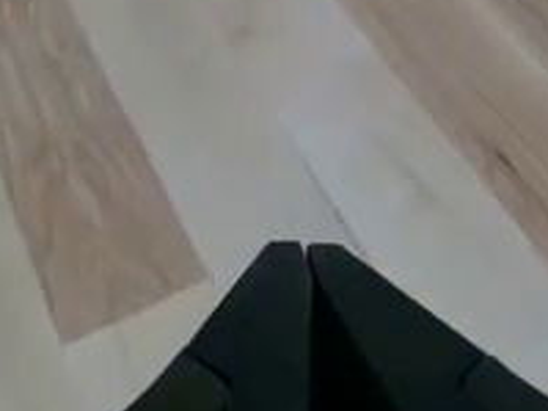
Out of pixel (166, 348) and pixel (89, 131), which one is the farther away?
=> pixel (89, 131)
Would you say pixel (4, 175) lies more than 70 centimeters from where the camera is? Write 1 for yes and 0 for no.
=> 0
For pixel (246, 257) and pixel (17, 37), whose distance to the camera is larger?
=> pixel (17, 37)
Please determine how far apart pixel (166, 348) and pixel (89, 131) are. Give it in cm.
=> 8.5
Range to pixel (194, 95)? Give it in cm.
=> 30.4
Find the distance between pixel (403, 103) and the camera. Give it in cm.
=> 29.6
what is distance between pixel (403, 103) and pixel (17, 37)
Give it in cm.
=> 14.4
